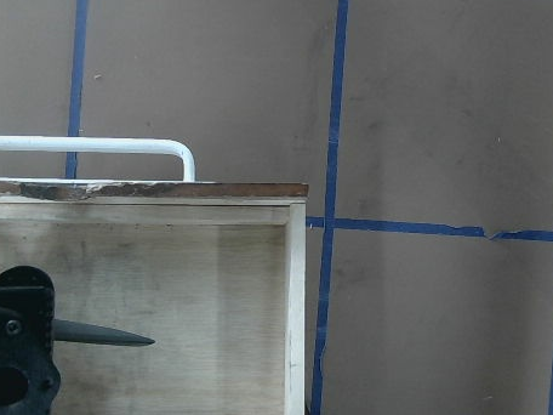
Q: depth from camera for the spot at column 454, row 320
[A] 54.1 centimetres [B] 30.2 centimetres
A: A
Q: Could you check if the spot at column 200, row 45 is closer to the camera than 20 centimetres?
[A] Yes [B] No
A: B
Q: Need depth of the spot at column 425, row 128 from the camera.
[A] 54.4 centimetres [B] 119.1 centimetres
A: A
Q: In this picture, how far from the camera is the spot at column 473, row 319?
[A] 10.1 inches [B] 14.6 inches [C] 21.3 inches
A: C
